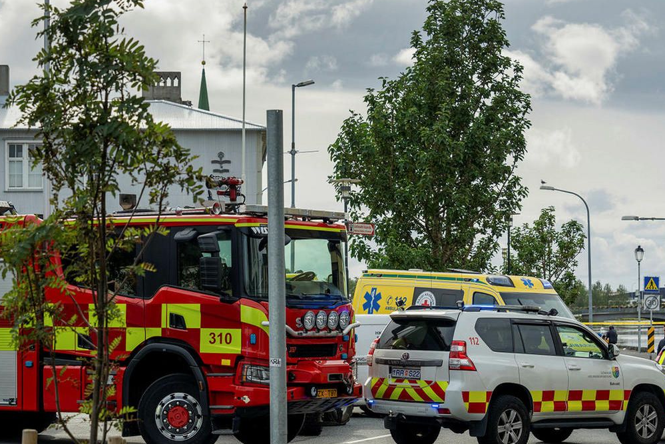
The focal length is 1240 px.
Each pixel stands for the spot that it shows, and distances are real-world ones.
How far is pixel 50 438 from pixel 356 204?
637 inches

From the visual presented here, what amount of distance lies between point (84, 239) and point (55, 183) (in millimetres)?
355

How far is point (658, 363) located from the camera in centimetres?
1781

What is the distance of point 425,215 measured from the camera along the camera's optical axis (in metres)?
31.5

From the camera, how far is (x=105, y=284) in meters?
5.83

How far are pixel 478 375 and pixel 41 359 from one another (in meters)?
5.60

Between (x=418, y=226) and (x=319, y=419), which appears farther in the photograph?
(x=418, y=226)

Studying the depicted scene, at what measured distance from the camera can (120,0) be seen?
5.89 metres

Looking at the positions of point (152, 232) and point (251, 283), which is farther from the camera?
point (251, 283)

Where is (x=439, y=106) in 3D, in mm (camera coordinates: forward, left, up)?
(30988, -2664, 2871)

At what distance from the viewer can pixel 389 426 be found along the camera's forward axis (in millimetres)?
15897

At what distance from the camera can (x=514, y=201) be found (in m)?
31.4

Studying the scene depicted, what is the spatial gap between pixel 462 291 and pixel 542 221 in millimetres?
37898

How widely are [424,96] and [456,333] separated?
16.4m

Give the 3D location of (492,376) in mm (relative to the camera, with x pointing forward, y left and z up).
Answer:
(15068, -1947, -1871)

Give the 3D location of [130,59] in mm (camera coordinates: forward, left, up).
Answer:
(5701, 928, 748)

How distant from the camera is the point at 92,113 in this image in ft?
18.8

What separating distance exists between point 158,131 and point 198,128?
56.6 meters

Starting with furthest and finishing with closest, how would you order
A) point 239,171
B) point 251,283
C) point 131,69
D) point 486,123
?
point 239,171, point 486,123, point 251,283, point 131,69

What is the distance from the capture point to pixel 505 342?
1549 centimetres

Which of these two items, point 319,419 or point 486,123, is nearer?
point 319,419

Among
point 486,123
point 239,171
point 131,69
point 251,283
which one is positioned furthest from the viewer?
point 239,171

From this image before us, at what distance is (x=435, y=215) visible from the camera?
103 feet
